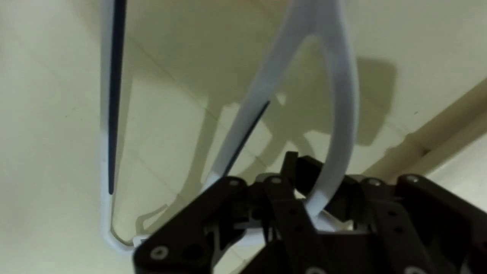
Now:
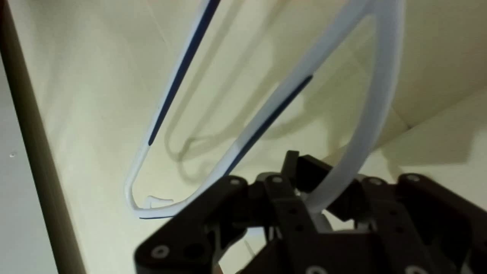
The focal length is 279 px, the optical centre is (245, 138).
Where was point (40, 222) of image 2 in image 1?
out of view
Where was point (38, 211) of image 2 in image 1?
out of view
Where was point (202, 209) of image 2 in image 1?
on the gripper
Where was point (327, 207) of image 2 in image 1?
on the gripper
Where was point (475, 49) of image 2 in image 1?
hidden
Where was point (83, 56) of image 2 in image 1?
out of view
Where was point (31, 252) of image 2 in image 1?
out of view
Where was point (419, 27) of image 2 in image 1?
hidden
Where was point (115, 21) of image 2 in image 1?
out of view
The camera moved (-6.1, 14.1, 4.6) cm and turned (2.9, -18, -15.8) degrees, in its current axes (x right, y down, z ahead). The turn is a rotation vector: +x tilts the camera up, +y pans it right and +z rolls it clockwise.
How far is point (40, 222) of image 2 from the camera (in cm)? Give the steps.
Match in image 1: out of view, so can't triangulate
Depth: about 70.5 cm
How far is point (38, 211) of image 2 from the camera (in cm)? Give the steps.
Match in image 1: out of view, so can't triangulate
Depth: about 71.1 cm
